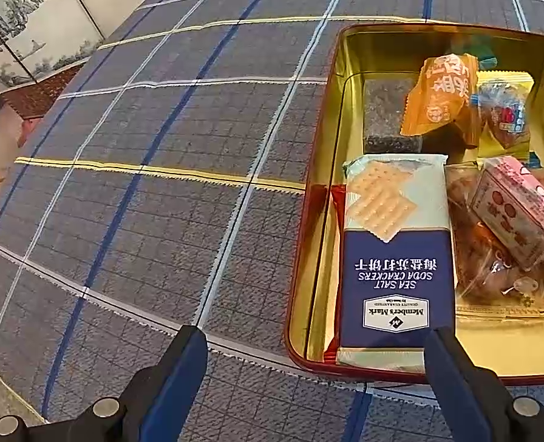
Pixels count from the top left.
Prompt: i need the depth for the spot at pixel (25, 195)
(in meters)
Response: 0.347 m

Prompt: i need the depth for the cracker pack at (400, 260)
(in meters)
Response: 0.168 m

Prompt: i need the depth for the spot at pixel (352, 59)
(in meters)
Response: 0.263 m

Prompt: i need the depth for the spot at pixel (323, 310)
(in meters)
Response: 0.188 m

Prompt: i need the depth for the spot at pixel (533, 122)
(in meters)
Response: 0.219 m

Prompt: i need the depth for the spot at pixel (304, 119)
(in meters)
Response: 0.275 m

